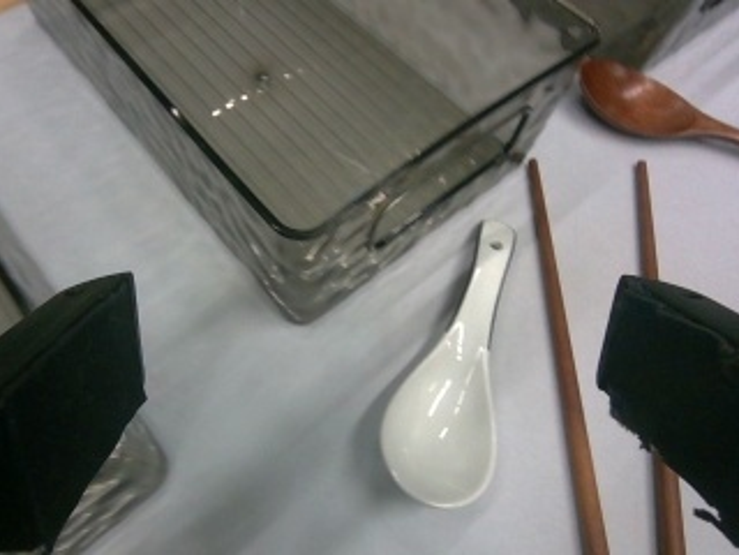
Measured from the camera, the wooden spoon near (680,109) is 28.1 cm away.
Of the pair the chopsticks near (564,373) and pixel (654,250), the one farther out is pixel (654,250).
The camera is separated from pixel (356,237) by 17.2 cm.
The range from the camera to pixel (305,165) is 25.1 cm.
From the viewpoint of this photo, pixel (439,216) is 22.9 cm away.
A straight line from the chopsticks near (564,373) to pixel (211,109) would be 21.4 cm long.
In this image, the depth of pixel (211,109) is roughly 25.9 cm.
Measured from the camera, pixel (560,366) is 21.8 cm away.
